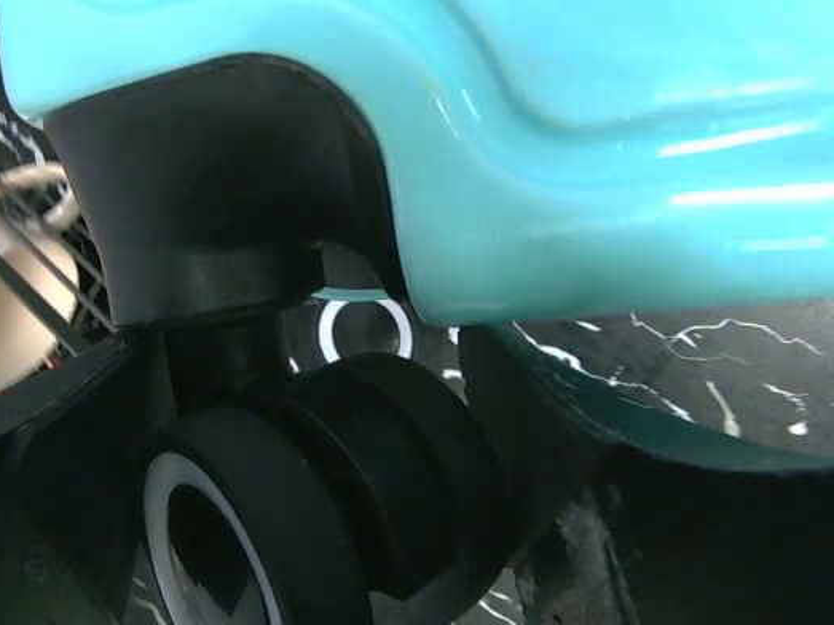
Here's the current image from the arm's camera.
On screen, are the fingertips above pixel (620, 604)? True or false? true
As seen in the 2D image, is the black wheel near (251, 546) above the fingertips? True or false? false
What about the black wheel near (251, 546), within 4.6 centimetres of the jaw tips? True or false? false
